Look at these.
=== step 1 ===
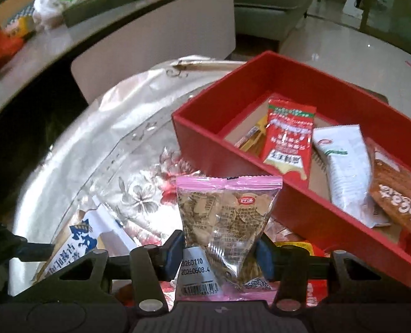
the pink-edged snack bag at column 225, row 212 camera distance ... 134mm
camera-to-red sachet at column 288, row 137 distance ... 248mm
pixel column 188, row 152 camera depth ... 245mm
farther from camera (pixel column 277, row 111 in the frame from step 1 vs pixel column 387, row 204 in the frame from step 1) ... Pixel column 277, row 111 in the frame from step 1
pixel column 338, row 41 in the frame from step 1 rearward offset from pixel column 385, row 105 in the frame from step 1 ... 846mm
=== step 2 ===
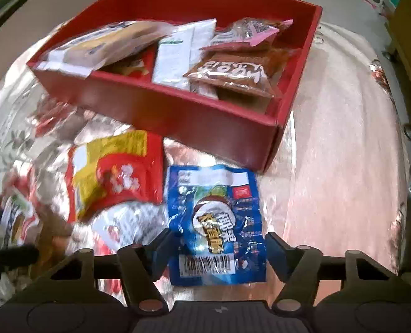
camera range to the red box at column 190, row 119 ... 154mm
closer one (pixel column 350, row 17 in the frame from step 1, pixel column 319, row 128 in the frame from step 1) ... Pixel column 319, row 128 in the frame from step 1
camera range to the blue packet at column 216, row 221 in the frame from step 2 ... 154mm
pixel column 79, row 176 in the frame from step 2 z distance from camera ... 177mm
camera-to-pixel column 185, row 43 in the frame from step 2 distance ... 221mm
